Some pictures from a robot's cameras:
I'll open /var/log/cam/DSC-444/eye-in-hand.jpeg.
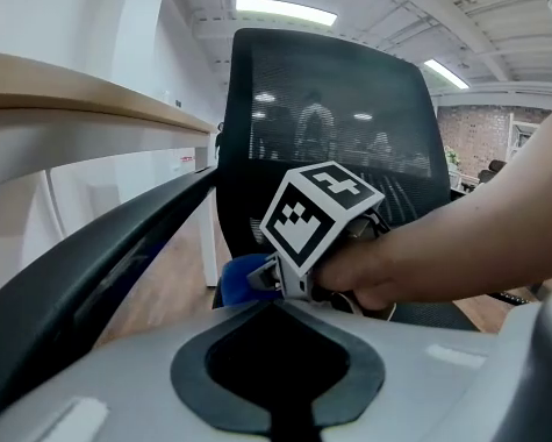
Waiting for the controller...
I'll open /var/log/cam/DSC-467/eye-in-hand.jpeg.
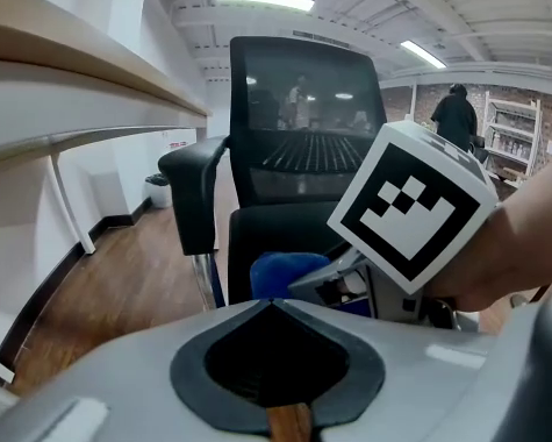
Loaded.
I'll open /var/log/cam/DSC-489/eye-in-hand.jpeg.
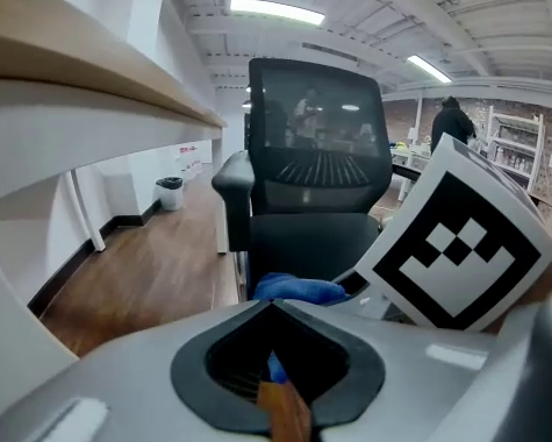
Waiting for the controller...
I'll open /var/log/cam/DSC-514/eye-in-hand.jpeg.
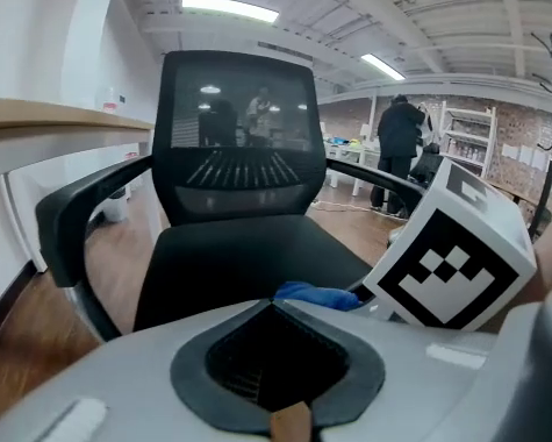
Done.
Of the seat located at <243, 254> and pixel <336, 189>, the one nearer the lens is the seat located at <243, 254>.
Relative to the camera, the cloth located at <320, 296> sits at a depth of 18.9 centimeters.
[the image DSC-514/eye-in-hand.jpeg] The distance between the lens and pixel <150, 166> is 35.5 centimeters.
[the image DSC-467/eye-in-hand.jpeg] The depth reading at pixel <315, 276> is 15.7 centimeters.
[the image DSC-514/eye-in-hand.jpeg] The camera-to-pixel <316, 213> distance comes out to 194.2 centimeters.
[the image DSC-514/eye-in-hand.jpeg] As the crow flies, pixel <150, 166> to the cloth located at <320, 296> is 44.5 centimeters.
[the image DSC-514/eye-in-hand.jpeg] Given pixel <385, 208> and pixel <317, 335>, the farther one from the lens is pixel <385, 208>.
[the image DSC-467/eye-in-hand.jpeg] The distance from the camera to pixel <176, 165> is 11.7 centimeters.
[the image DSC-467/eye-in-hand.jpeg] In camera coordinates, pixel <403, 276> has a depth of 7.8 centimeters.
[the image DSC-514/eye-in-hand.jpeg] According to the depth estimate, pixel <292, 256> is 41.9 centimeters from the camera.
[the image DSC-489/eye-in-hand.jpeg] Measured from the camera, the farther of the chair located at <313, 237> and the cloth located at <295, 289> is the chair.
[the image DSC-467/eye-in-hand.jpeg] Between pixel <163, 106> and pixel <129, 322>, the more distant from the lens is pixel <129, 322>.
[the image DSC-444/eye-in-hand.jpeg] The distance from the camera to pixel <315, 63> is 27.6 centimeters.
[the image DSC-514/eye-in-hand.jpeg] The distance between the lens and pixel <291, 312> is 9.0 centimeters.
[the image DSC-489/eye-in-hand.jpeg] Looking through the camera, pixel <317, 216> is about 60.7 centimeters away.
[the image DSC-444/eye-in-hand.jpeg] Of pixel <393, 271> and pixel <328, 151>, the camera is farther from pixel <328, 151>.
